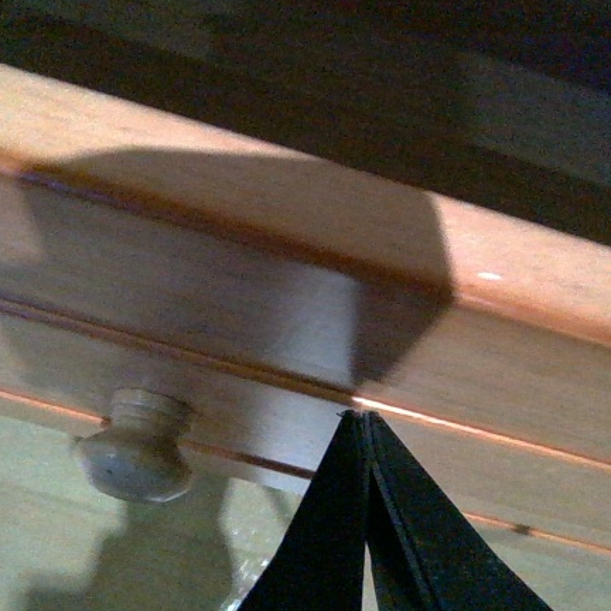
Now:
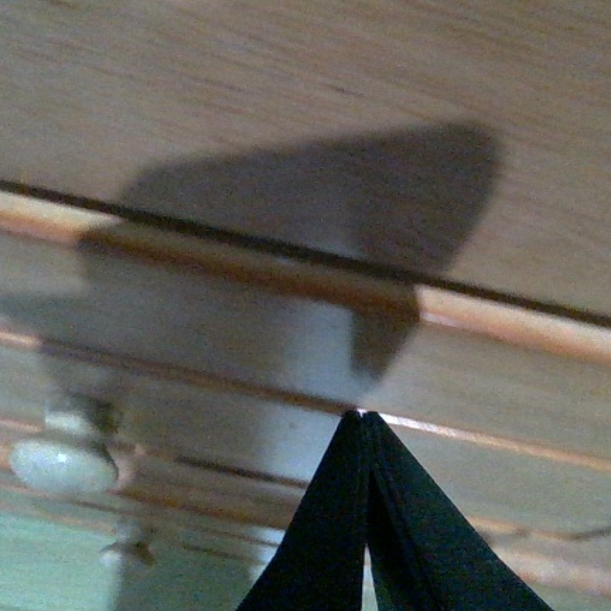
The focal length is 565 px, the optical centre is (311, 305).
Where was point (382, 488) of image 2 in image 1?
on the gripper
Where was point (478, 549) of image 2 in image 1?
on the gripper
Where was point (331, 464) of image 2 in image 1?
on the gripper
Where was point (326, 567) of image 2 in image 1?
on the gripper
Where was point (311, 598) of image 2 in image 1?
on the gripper
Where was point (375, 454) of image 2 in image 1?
on the gripper
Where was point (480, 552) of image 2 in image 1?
on the gripper
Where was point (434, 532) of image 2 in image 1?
on the gripper
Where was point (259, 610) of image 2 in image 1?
on the gripper
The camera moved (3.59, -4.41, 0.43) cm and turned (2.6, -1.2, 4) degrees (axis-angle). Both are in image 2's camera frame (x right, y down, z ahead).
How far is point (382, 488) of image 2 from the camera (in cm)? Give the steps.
In image 1: it moves with the camera, so can't triangulate
Estimated depth ≈ 8.0 cm
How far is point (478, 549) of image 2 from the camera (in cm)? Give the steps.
In image 1: it moves with the camera, so can't triangulate
Estimated depth ≈ 6.8 cm
